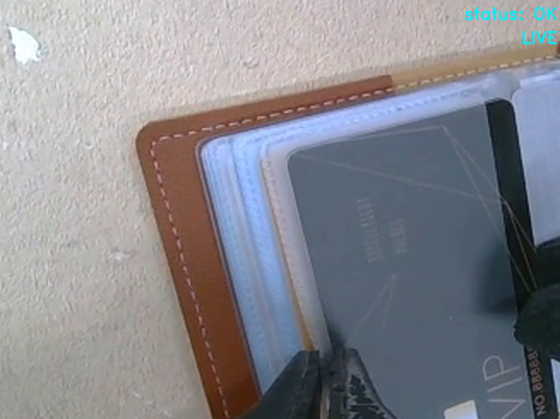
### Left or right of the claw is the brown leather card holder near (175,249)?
Left.

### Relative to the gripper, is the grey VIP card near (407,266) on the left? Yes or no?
No.

